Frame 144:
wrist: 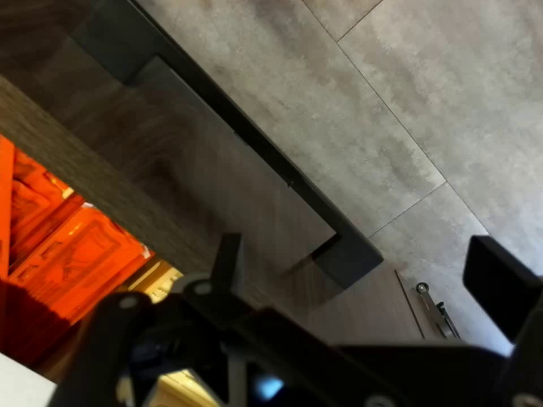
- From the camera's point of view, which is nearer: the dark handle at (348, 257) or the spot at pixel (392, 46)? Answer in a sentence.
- The dark handle at (348, 257) is closer.
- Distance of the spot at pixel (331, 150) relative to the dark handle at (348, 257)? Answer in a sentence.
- The distance is about 83.0 cm.
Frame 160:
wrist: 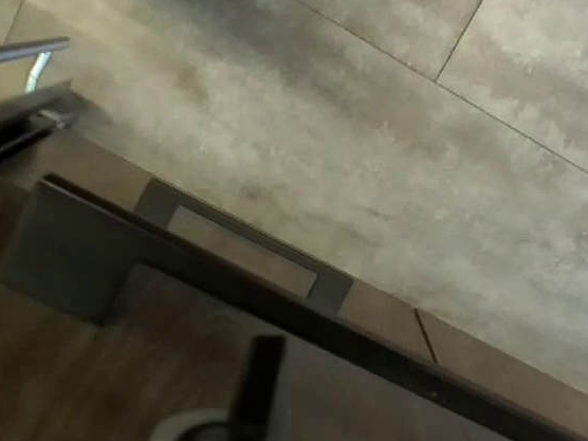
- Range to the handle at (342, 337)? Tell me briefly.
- Around 24.1 cm.
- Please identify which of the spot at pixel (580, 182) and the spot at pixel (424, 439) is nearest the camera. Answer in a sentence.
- The spot at pixel (424, 439) is in front.
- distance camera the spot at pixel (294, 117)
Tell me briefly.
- 102.3 cm.
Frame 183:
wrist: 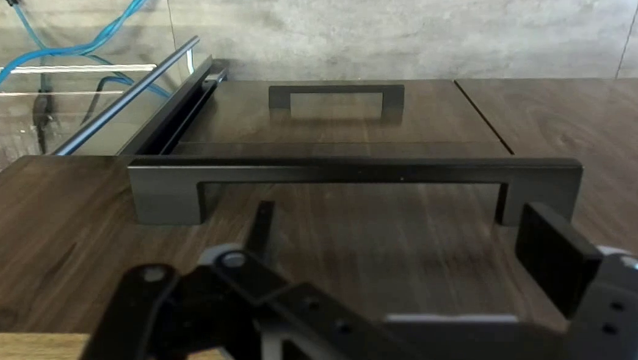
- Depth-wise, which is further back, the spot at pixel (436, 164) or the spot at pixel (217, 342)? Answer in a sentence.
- My answer is the spot at pixel (436, 164).
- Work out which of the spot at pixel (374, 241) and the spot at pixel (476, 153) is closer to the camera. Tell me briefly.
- Should be the spot at pixel (374, 241).
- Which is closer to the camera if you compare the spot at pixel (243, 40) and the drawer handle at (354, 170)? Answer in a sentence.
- It looks like the drawer handle at (354, 170) is nearer.
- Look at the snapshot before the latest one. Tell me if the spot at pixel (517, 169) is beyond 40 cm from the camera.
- yes
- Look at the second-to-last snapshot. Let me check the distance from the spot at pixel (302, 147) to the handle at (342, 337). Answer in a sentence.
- I'd say 80.2 cm.
